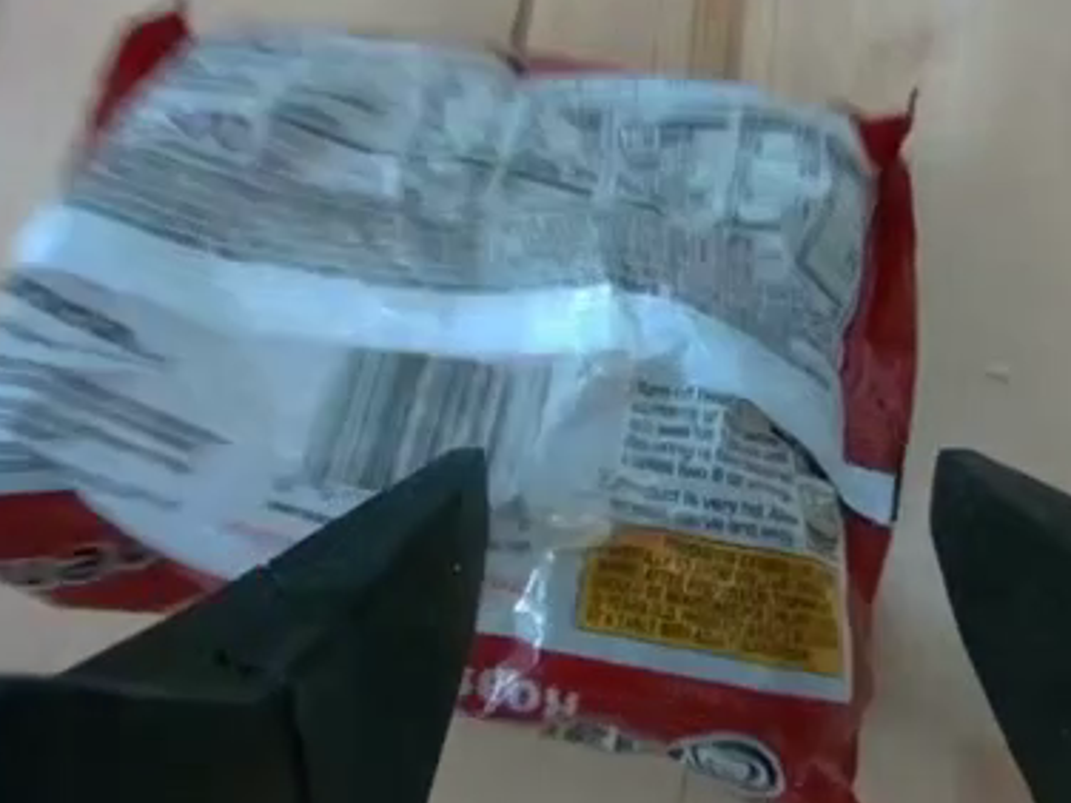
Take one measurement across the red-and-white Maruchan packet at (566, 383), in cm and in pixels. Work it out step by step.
Real span ~ 12.4 cm
Edges: (28, 225), (894, 480)
Apparent span = sqrt((894 - 28)**2 + (480 - 225)**2) = 903 px
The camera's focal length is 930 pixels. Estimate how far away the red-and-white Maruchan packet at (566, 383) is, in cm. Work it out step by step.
Depth = focal length * real span / apparent span = 930 * 12.4 / 903 = 12.8 cm
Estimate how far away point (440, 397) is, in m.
0.12
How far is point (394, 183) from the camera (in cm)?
13.1
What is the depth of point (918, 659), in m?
0.14
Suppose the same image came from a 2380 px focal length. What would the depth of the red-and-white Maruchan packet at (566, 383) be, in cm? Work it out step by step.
Depth = focal length * real span / apparent span = 2380 * 12.4 / 903 = 32.7 cm
